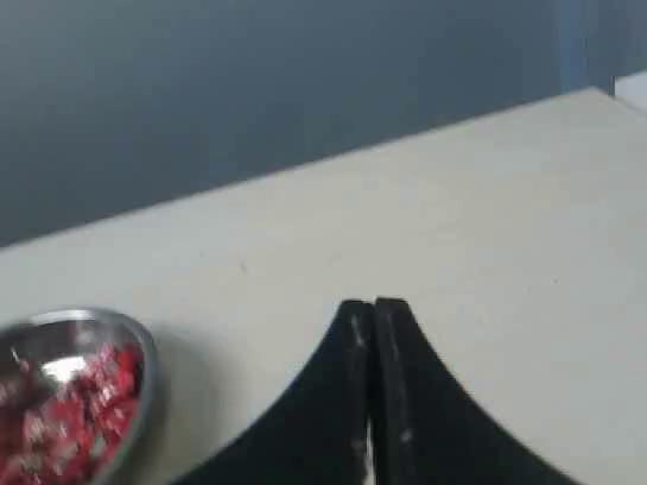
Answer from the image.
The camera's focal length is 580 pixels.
Q1. State the distance between the gripper fingertips and the steel bowl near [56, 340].
A1. ~0.403 metres

